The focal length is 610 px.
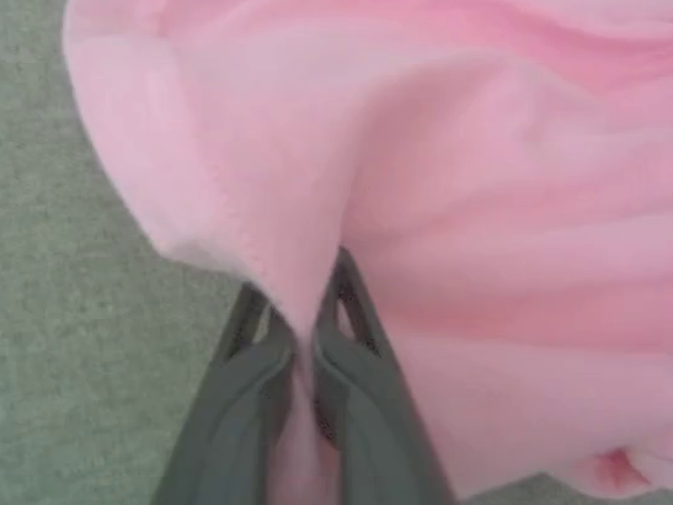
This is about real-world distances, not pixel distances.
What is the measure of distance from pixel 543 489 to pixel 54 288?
116 millimetres

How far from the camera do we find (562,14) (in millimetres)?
166

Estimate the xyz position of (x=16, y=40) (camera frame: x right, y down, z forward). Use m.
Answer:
(-0.082, -0.054, 0.147)

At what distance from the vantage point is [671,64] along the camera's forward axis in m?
0.173

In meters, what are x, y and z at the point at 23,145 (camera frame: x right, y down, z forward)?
(-0.074, -0.025, 0.139)

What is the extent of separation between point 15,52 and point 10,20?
1.1 centimetres

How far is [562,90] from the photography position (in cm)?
15.9

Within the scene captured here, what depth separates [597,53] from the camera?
170 millimetres

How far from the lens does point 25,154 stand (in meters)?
0.138

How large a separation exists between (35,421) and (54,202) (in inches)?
1.84

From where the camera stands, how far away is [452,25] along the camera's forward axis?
0.527ft

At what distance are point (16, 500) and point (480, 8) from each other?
15.9cm

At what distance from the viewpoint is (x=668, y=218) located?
5.75 inches

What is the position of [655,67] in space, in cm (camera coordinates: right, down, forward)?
(9.3, -5.4, 17.2)

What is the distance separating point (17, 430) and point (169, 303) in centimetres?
3.7

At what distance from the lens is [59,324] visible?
129 millimetres

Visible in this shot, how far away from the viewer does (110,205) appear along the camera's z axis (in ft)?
0.453
